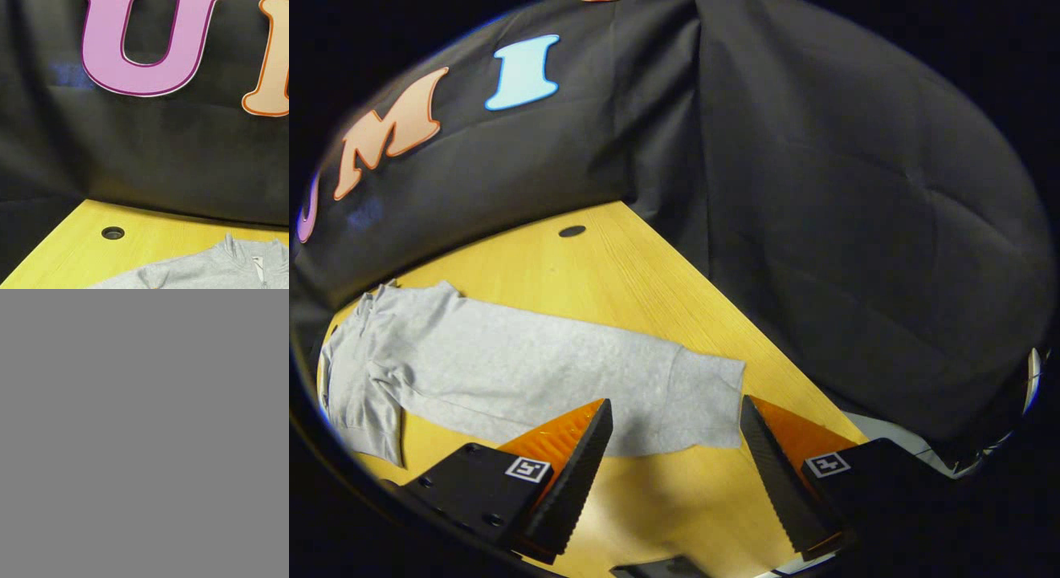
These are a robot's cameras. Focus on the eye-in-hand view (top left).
The table at (77, 262) and the point at (115, 116): which of them is farther from the lens? point at (115, 116)
Need to know the nearer one: the point at (247, 95) or the point at (55, 161). point at (247, 95)
The point at (113, 250) or the point at (188, 165), which one's closer? point at (113, 250)
How far from the camera would you say the point at (255, 19) is? Answer in cm. Number only. 46.1
